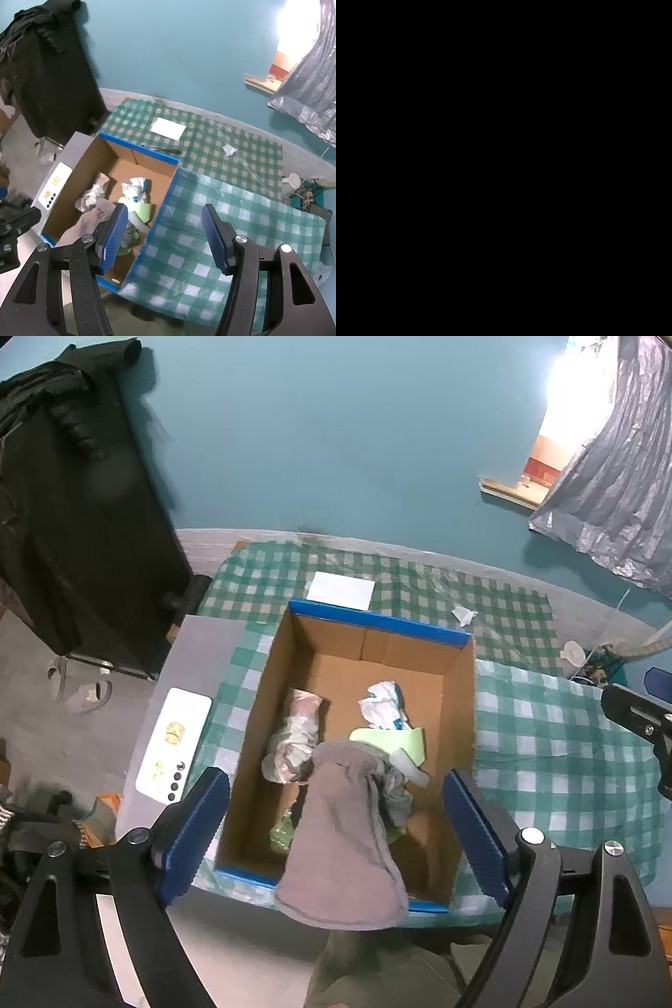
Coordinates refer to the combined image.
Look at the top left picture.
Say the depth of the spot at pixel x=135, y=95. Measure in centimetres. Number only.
105.7
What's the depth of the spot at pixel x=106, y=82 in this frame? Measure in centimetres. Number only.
102.7
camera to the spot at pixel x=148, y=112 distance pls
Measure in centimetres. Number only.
102.4
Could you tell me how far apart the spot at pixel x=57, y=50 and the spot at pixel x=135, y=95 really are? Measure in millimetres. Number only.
645
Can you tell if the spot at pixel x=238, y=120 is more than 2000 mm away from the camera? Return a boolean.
false
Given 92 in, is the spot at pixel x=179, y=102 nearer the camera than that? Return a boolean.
true
